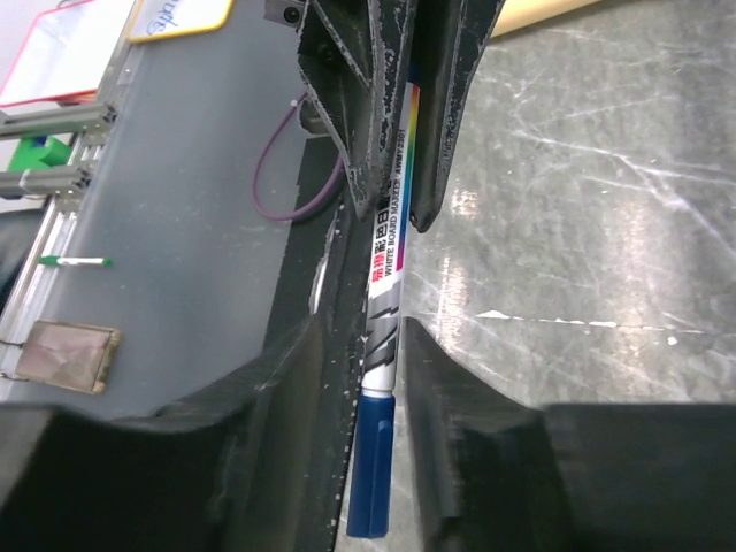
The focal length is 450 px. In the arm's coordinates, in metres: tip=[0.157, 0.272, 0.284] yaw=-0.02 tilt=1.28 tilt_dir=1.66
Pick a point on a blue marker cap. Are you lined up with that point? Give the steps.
Blue marker cap: pixel (374, 434)
Where the gripper would land if it went straight down: (479, 409)
Error right in the picture ≈ 0.009 m (measured parallel to the ground, though from here the point appears left of the landing spot)
Error up in the picture ≈ -0.033 m
Picture right, in the arm's axes = (cos(yaw), sin(yaw)) = (cos(-0.02), sin(-0.02)) = (1.000, -0.020)
Picture up, in the arm's axes = (-sin(yaw), cos(yaw)) = (0.020, 1.000)
Move = error right · picture right + error up · picture up = 0.009 · (1.000, -0.020) + (-0.033) · (0.020, 1.000) = (0.008, -0.033) m
New position = tip + move = (0.157, 0.272) + (0.008, -0.033) = (0.165, 0.239) m
Distance to move = √(0.008² + (-0.033)²) = 0.034 m
Lined up (within 0.02 m)? 0.034 ≥ 0.02, so no
